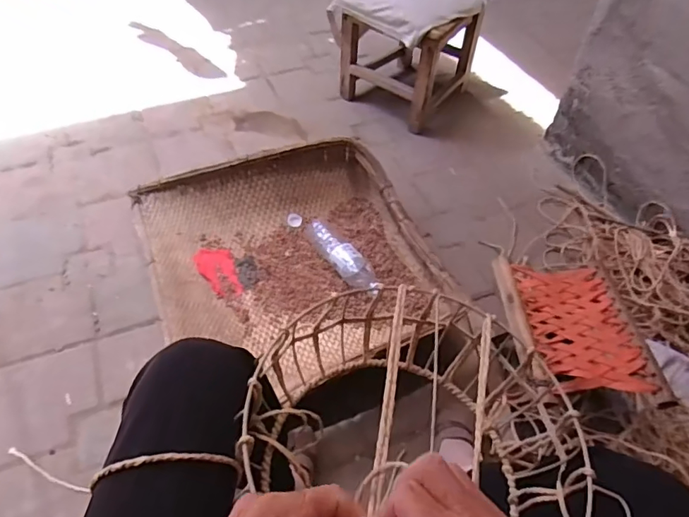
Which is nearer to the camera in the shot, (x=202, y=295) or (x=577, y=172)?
(x=202, y=295)

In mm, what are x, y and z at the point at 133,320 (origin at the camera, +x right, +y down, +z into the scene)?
(-437, 128, 1048)

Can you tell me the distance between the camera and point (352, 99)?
161.0 cm

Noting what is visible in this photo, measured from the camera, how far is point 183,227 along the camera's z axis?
1.182 metres

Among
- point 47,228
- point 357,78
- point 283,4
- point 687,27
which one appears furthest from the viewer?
point 283,4

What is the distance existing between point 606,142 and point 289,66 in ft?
3.403

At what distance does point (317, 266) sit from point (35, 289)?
23.57 inches

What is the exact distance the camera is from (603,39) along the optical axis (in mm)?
1205

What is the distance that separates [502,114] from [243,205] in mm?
920

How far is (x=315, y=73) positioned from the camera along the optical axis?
171.1 centimetres

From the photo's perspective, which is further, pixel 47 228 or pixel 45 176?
pixel 45 176

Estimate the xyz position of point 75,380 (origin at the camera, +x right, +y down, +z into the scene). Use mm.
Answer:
(-508, 230, 953)

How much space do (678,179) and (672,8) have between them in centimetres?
36.2

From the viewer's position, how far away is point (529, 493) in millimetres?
489

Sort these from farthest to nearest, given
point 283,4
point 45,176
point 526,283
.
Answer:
point 283,4 → point 45,176 → point 526,283

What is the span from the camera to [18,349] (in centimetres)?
98.8

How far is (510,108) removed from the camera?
1648 millimetres

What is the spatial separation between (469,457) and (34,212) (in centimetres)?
116.4

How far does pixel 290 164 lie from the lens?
1211mm

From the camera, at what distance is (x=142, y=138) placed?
145.9 centimetres

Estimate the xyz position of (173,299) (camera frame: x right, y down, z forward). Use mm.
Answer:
(-347, 82, 1024)

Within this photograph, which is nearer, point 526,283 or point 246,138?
point 526,283

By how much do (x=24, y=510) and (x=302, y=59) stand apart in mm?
1510
